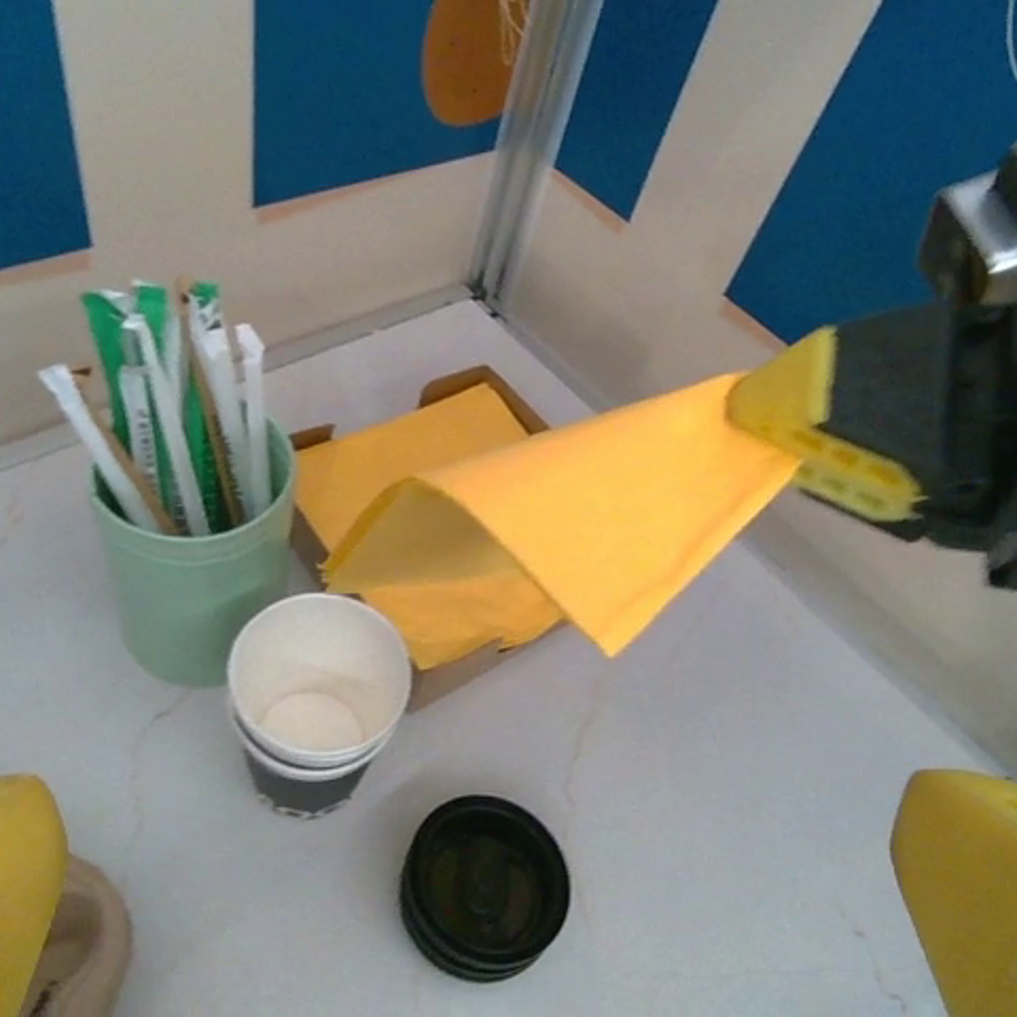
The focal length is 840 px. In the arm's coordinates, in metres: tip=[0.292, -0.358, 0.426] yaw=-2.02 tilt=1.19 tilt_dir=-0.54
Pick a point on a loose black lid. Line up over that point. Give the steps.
Loose black lid: at (484, 886)
Where the gripper would land: below the picture
Gap right in the picture: about 0.086 m
Gap up in the picture: about 0.111 m
Picture right, in the arm's axes = (cos(yaw), sin(yaw)) = (cos(-2.02), sin(-2.02)) = (-0.434, -0.901)
Picture up, in the arm's axes = (-sin(yaw), cos(yaw)) = (0.901, -0.434)
Move = gap right * picture right + gap up * picture up = 0.086 * (-0.434, -0.901) + 0.111 * (0.901, -0.434) = (0.063, -0.126) m
Target = tip + move = (0.292, -0.358) + (0.063, -0.126) = (0.355, -0.484) m
Length of the move = sqrt(0.063^2 + (-0.126)^2) = 0.141 m
Lined up before the move (within 0.02 m)? 0.141 >= 0.02, so no
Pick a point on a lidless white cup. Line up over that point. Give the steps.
Lidless white cup: at (318, 685)
Where the gripper would land: below the picture
Gap right in the picture: about -0.015 m
Gap up in the picture: about 0.209 m
Picture right, in the arm's axes = (cos(yaw), sin(yaw)) = (cos(-2.02), sin(-2.02)) = (-0.434, -0.901)
Picture up, in the arm's axes = (-sin(yaw), cos(yaw)) = (0.901, -0.434)
Move = gap right * picture right + gap up * picture up = -0.015 * (-0.434, -0.901) + 0.209 * (0.901, -0.434) = (0.195, -0.077) m
Target = tip + move = (0.292, -0.358) + (0.195, -0.077) = (0.487, -0.435) m
Length of the move = sqrt(0.195^2 + (-0.077)^2) = 0.210 m
Lined up before the move (within 0.02 m)? 0.210 >= 0.02, so no
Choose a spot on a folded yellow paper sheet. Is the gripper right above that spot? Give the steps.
Folded yellow paper sheet: at (611, 498)
Where the gripper would land: below the picture
Gap right in the picture: about 0.065 m
Gap up in the picture: about 0.140 m
Picture right, in the arm's axes = (cos(yaw), sin(yaw)) = (cos(-2.02), sin(-2.02)) = (-0.434, -0.901)
Picture up, in the arm's axes = (-sin(yaw), cos(yaw)) = (0.901, -0.434)
Move = gap right * picture right + gap up * picture up = 0.065 * (-0.434, -0.901) + 0.140 * (0.901, -0.434) = (0.098, -0.119) m
Target = tip + move = (0.292, -0.358) + (0.098, -0.119) = (0.390, -0.477) m
Length of the move = sqrt(0.098^2 + (-0.119)^2) = 0.154 m
Lined up (within 0.02 m)? 0.154 >= 0.02, so no
